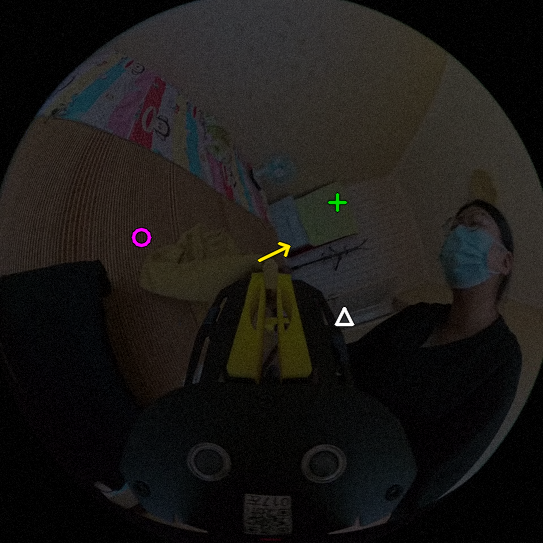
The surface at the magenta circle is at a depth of 0.33 meters.
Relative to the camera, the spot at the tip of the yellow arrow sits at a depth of 2.44 meters.
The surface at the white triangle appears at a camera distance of 2.62 meters.
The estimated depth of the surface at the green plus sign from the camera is 2.32 meters.
